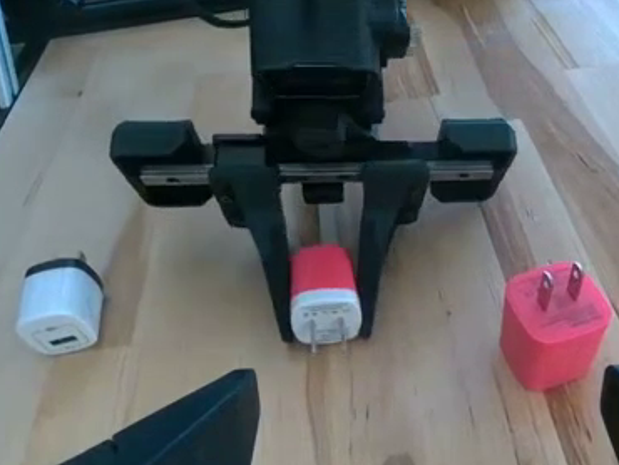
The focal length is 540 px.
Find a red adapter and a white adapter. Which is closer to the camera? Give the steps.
Red adapter: at (556, 318), depth ≈ 20.2 cm
White adapter: at (57, 325), depth ≈ 24.3 cm
Depths: 20.2 < 24.3
Closer to the camera: red adapter
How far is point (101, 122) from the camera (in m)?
0.383
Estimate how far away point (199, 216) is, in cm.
31.2
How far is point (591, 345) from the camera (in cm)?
20.6
